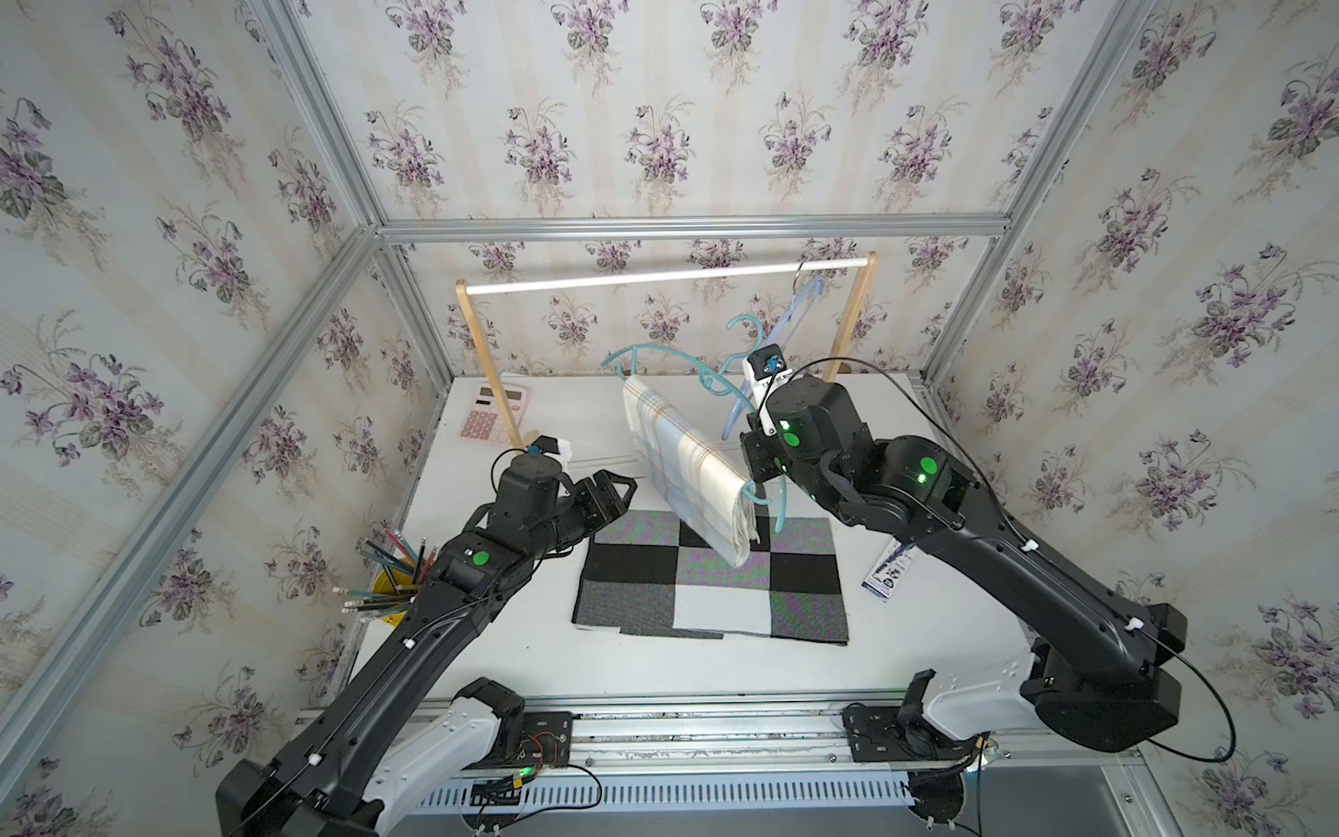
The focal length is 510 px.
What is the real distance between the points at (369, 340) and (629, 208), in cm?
55.4
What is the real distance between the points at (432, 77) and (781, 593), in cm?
101.2
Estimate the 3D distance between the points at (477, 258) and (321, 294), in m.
0.316
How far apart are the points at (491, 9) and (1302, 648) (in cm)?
129.0
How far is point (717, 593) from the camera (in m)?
0.885
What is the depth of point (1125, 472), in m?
0.774
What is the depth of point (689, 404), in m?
0.775
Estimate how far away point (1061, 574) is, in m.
0.403
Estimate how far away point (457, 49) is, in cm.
77.4
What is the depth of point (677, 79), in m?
0.814
